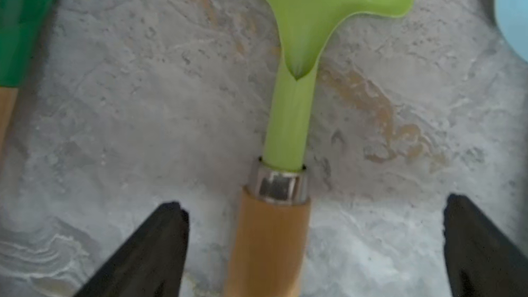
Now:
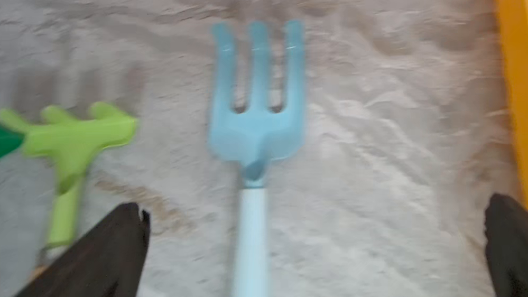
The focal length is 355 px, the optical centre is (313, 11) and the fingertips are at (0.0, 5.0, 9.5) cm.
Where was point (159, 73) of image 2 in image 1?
out of view
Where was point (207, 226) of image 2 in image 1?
[468, 169]
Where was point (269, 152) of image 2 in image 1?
out of view
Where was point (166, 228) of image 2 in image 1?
[396, 153]
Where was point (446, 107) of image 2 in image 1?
out of view
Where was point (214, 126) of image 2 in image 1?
out of view
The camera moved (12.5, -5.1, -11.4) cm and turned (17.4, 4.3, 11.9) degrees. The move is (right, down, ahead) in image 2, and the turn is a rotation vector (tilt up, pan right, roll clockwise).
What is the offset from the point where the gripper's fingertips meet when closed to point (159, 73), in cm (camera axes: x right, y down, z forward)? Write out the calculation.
Match in image 1: out of view, so can't triangulate
Depth by eye ≈ 26.0 cm
Right of the camera ≈ -11.2 cm
Down from the camera ≈ 4.2 cm
From the fingertips = (right, down, depth) − fingertips = (-11.2, 4.2, 26.0) − (0.0, 5.0, 9.5) = (-11.2, -0.8, 16.5) cm
Between the fingers? no
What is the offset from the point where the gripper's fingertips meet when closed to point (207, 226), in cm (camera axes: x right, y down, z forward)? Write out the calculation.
Match in image 1: (468, 169)
Lens distortion: small
With the camera's turn undone = (468, 169) rotated by (-17.4, -4.3, -11.9) degrees = (509, 271)
Parallax in x = 509 − 207 = 302 px
Pixels from centre = 509 − 313 = 196 px
Depth = (focal length × move right − pixels from centre × move ahead) ÷ parallax = (355 × 12.5 − 196 × (-11.4)) ÷ 302 = (4437.5 − (-2234.4)) ÷ 302 = 6671.9 ÷ 302 = 22.1 cm
Right of the camera ≈ -6.6 cm
Down from the camera ≈ 12.5 cm
From the fingertips = (right, down, depth) − fingertips = (-6.6, 12.5, 22.1) − (0.0, 5.0, 9.5) = (-6.6, 7.5, 12.6) cm
Between the fingers? no
